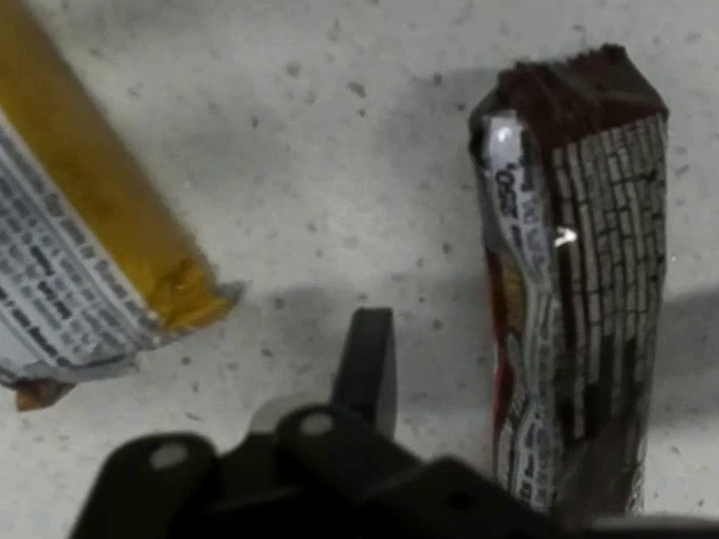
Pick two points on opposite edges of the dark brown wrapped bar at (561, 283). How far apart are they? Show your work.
Physical size ≈ 3.3 cm
Endpoints: (490, 283), (664, 283)
Apparent size = 664 - 490 = 174 px
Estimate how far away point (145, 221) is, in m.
0.16
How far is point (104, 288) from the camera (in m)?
0.15
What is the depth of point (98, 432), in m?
0.20
